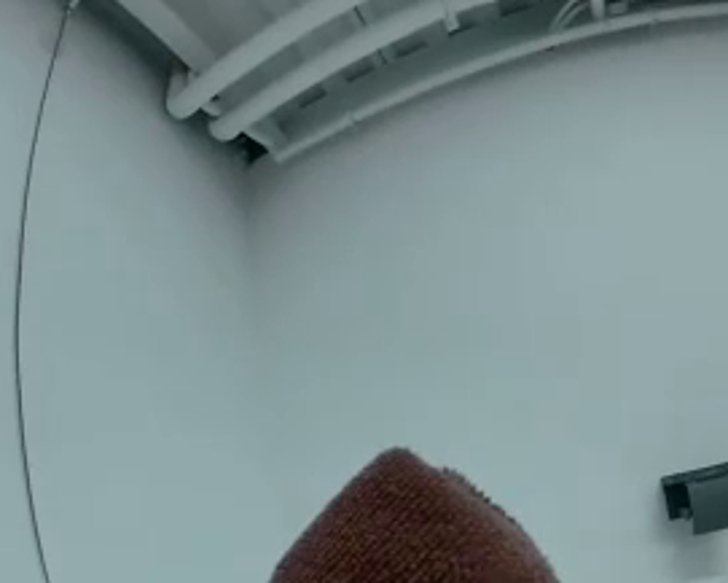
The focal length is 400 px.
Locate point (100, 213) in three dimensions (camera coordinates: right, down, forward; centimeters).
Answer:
(-65.6, -23.8, 95.6)

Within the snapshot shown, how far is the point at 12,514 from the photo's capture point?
1.460ft

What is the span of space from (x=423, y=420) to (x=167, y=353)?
27.13 inches

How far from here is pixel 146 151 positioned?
4.052ft

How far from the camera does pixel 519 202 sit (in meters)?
1.21

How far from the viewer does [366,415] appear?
1.09m

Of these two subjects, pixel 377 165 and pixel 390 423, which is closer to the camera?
pixel 390 423

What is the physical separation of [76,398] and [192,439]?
0.32 metres

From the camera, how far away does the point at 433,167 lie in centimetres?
139.7

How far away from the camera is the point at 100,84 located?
1.16 meters

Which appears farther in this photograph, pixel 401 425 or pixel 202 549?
pixel 401 425

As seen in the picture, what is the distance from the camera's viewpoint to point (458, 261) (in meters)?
1.20

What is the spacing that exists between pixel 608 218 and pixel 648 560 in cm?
86.2

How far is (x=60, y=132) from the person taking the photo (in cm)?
93.4

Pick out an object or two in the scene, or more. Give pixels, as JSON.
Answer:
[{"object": "paper holder", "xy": [707, 498]}]

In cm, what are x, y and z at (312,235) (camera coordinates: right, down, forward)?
(-17.7, -20.2, 148.3)

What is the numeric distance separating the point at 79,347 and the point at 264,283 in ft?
2.60

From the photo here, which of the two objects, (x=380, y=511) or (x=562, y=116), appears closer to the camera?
(x=380, y=511)
